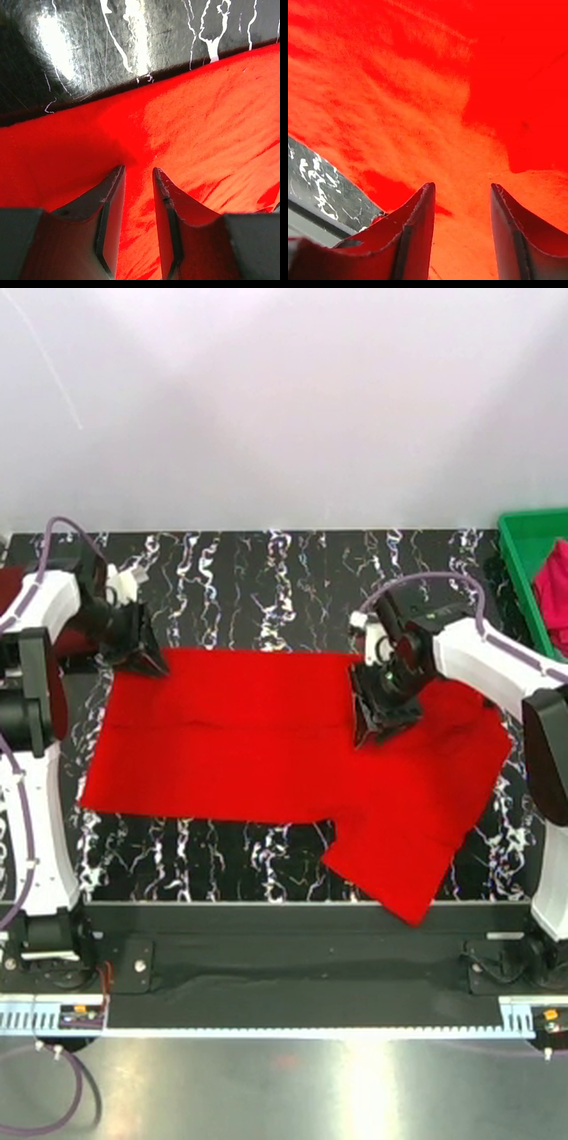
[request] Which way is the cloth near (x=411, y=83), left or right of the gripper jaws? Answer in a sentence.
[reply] Relative to the end effector, the cloth near (x=411, y=83) falls on the left.
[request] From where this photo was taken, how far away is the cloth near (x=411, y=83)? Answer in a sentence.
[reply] Measured from the camera, the cloth near (x=411, y=83) is 174 millimeters away.
